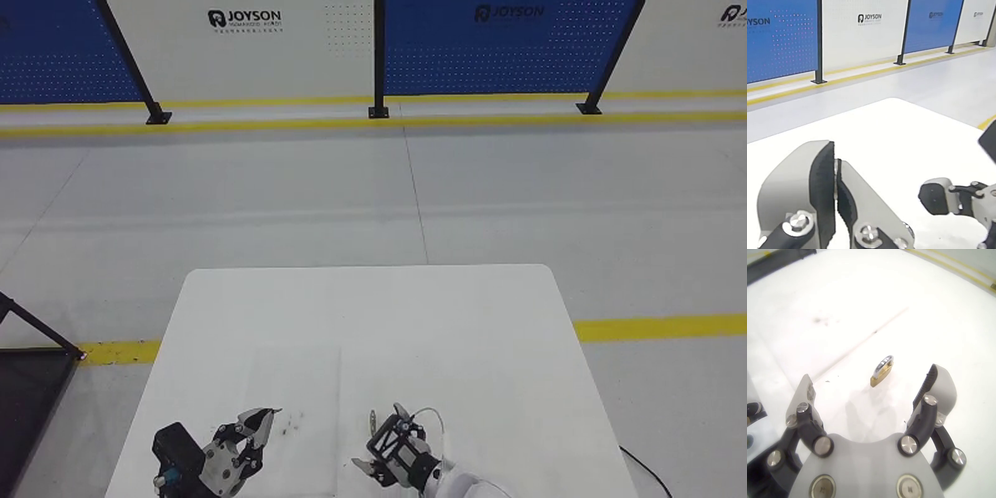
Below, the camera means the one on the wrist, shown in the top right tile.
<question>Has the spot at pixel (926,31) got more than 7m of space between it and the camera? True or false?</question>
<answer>false</answer>
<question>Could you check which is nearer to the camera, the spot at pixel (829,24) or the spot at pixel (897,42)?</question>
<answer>the spot at pixel (829,24)</answer>
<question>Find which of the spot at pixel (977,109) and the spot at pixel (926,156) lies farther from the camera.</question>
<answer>the spot at pixel (977,109)</answer>
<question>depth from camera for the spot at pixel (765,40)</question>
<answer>2.32m</answer>
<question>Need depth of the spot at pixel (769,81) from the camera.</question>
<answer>2.59m</answer>
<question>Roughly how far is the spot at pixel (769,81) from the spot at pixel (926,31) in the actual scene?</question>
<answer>2.54m</answer>
